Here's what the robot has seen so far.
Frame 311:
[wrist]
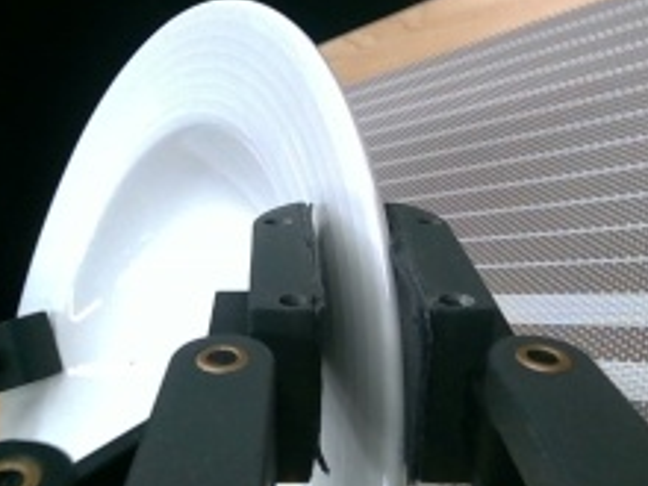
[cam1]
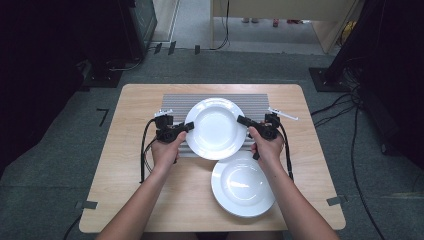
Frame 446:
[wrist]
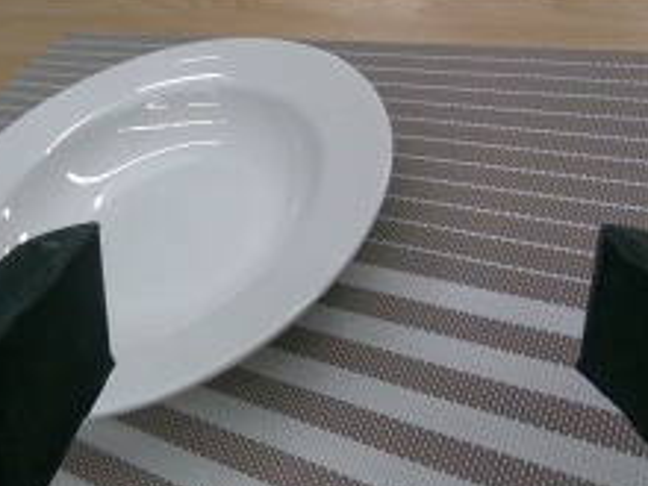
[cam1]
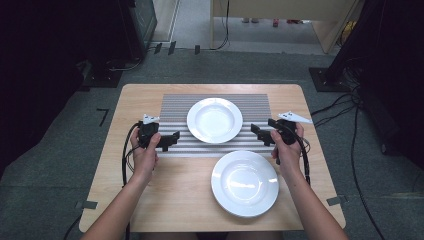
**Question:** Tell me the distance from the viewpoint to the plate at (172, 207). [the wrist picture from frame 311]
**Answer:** 0.187 m.

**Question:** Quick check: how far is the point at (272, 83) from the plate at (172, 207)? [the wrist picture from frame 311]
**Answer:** 0.082 m.

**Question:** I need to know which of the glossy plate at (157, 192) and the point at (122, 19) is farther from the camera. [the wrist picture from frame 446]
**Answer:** The point at (122, 19).

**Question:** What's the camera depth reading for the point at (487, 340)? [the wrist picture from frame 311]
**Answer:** 0.074 m.

